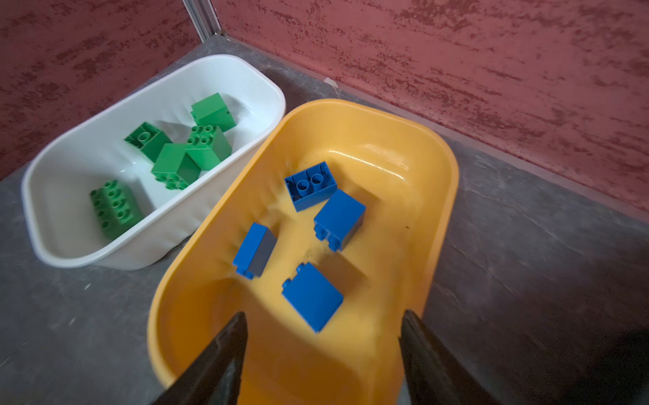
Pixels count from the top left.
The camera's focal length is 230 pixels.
<question>Looking at this image, would you say the yellow tub seen at (x=393, y=165) sits within 5.2 inches of the gripper's fingertips in a direct line? (Y/N)</question>
<answer>N</answer>
<question>The yellow tub seen at (x=393, y=165) won't move. To reach it, does the blue lego seen at (x=314, y=297) go up or down in the image?</question>
<answer>Up</answer>
<question>Tell me if the green lego seen at (x=210, y=113) is on the left or right side of the fingertips as seen in the image.</question>
<answer>Left</answer>
